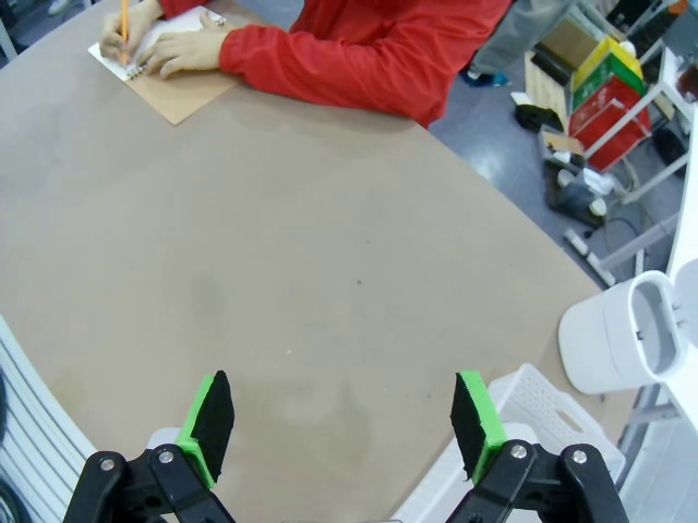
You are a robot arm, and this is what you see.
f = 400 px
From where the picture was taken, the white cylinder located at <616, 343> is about 37 cm away.
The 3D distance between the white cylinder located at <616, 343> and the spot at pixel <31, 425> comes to 67 cm.
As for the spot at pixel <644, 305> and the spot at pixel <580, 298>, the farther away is the spot at pixel <580, 298>.
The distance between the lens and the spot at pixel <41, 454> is 31 cm.
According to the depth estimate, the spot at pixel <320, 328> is 43 cm from the camera.
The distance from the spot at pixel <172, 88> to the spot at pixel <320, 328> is 41 cm.
